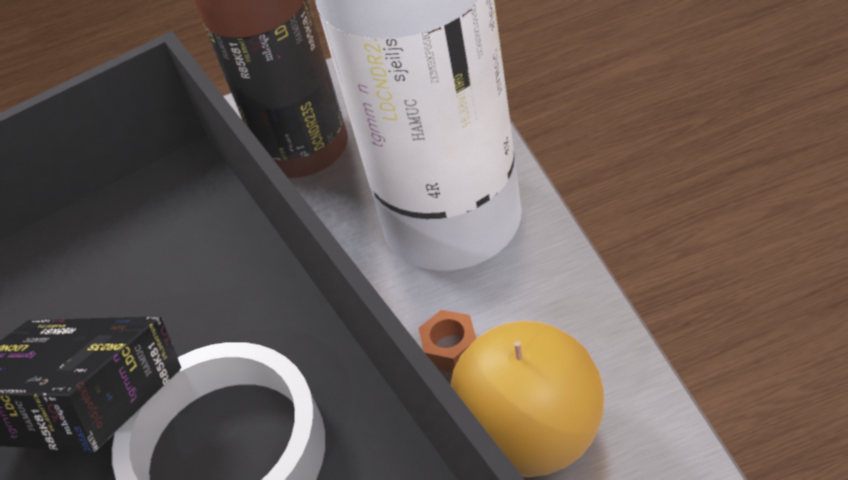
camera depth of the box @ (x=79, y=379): 413 mm
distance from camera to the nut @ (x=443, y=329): 482 mm
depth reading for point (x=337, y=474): 443 mm
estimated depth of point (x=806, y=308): 1503 mm
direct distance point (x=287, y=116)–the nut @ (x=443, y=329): 152 mm
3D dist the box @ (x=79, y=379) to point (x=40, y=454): 87 mm
